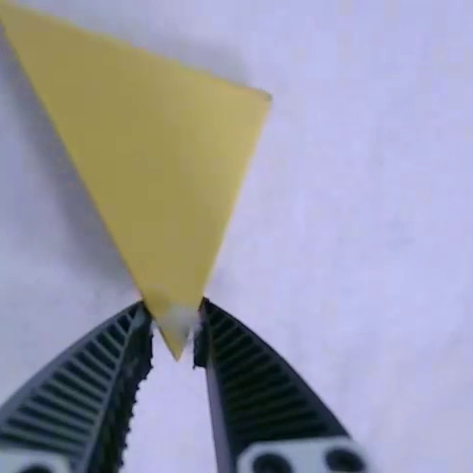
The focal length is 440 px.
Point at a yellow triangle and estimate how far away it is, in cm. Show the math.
Pixel: (158, 133)
Edge pixels: (83, 180), (257, 90)
Apparent span = √((257 − 83)² + (180 − 90)²) = 196 px
Real span ≈ 4.8 cm
Distance = focal length × real span / apparent span = 440 × 4.8 / 196 = 10.8 cm
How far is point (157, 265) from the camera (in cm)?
11.4
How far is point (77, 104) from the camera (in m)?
0.10
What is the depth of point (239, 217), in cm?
12.7
